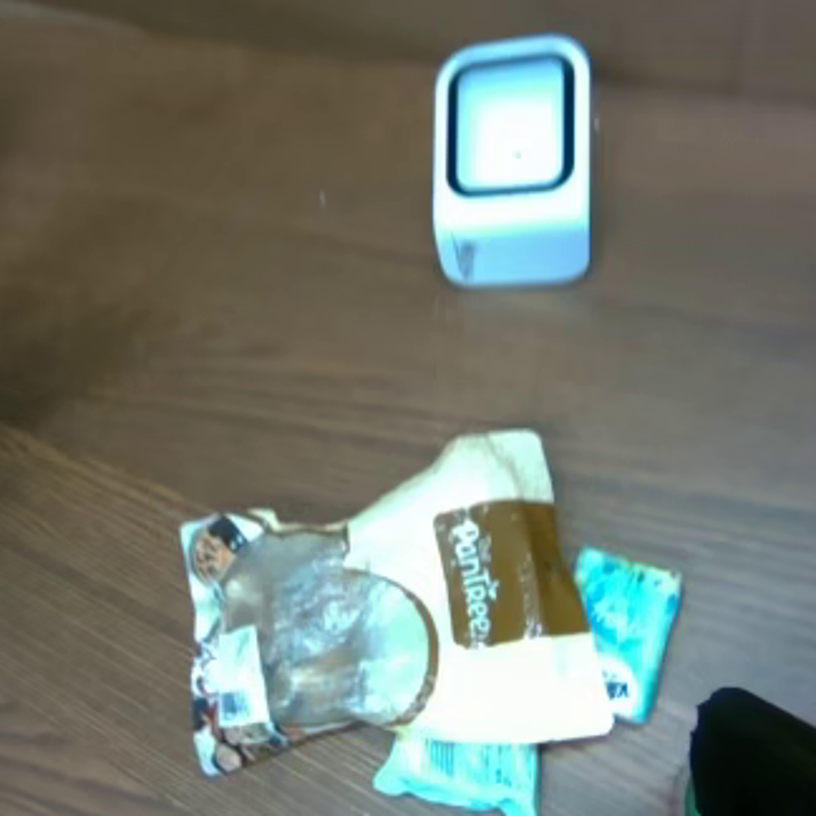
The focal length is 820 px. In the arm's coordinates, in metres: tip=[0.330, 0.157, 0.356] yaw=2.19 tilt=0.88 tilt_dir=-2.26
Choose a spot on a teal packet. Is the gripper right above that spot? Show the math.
Teal packet: at (479, 779)
Going straight down, the gripper lands at: (513, 771)
Error right in the picture: about -0.016 m
Error up in the picture: about -0.003 m
Picture right, in the arm's axes = (cos(yaw), sin(yaw)) = (cos(2.19), sin(2.19)) = (-0.580, 0.814)
Picture up, in the arm's axes = (-sin(yaw), cos(yaw)) = (-0.814, -0.580)
Move = error right * picture right + error up * picture up = -0.016 * (-0.580, 0.814) + (-0.003) * (-0.814, -0.580) = (0.012, -0.011) m
New position = tip + move = (0.330, 0.157) + (0.012, -0.011) = (0.342, 0.146) m
Length of the move = sqrt(0.012^2 + (-0.011)^2) = 0.016 m
Lined up (within 0.02 m)? 0.016 < 0.02, so yes
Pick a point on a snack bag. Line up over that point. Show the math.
Snack bag: at (396, 618)
Going straight down, the gripper lands at: (513, 771)
Error right in the picture: about -0.048 m
Error up in the picture: about 0.071 m
Picture right, in the arm's axes = (cos(yaw), sin(yaw)) = (cos(2.19), sin(2.19)) = (-0.580, 0.814)
Picture up, in the arm's axes = (-sin(yaw), cos(yaw)) = (-0.814, -0.580)
Move = error right * picture right + error up * picture up = -0.048 * (-0.580, 0.814) + 0.071 * (-0.814, -0.580) = (-0.030, -0.080) m
New position = tip + move = (0.330, 0.157) + (-0.030, -0.080) = (0.300, 0.077) m
Length of the move = sqrt((-0.030)^2 + (-0.080)^2) = 0.085 m
Lined up already (within 0.02 m)? 0.085 >= 0.02, so no
